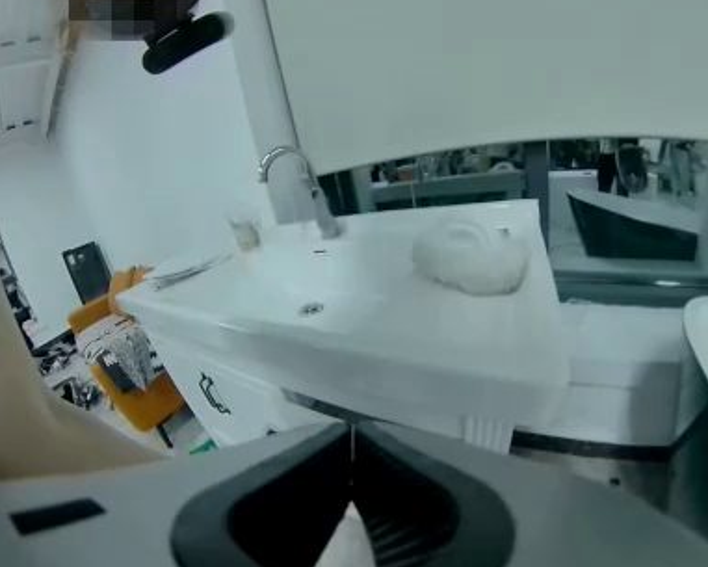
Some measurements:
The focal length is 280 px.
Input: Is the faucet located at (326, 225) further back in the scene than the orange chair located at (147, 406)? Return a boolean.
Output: false
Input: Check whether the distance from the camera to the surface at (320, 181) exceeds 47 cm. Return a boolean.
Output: true
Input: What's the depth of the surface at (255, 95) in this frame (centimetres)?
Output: 75.3
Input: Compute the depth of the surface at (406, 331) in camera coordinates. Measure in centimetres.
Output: 30.7
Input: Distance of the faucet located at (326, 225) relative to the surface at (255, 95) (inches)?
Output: 19.9
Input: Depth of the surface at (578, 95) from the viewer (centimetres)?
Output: 46.2
